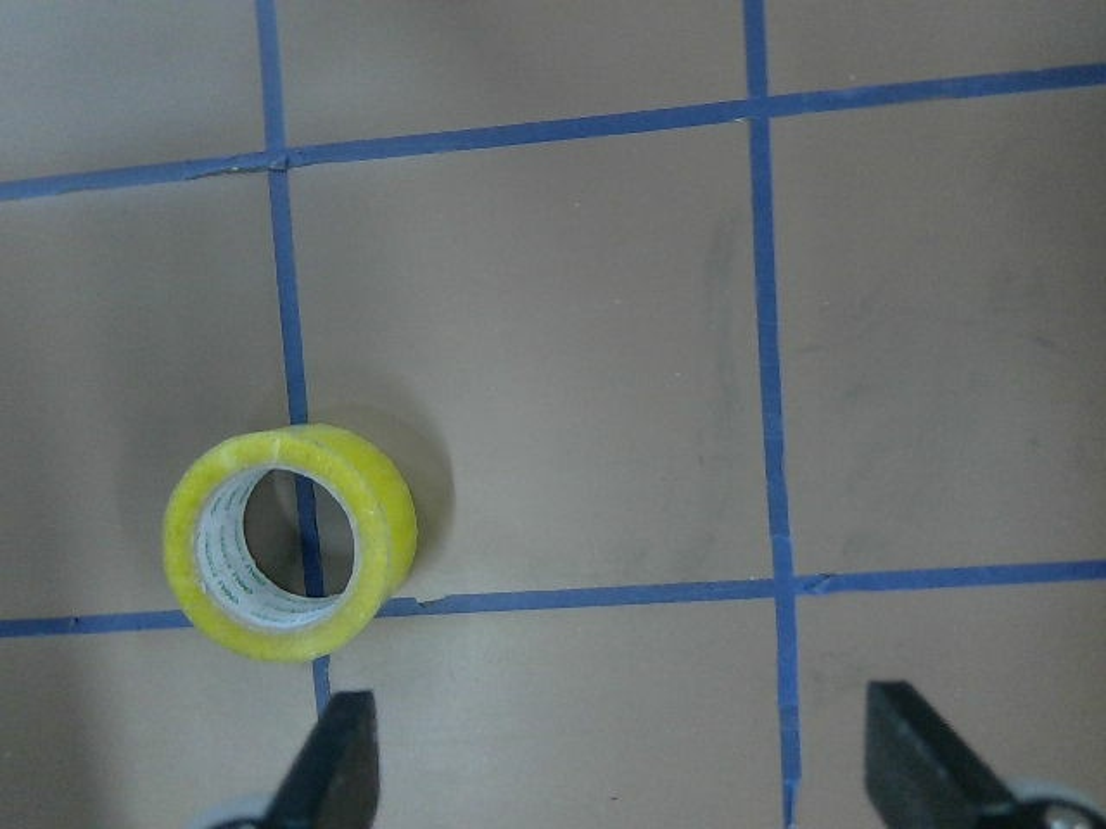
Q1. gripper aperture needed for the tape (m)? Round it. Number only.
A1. 0.12

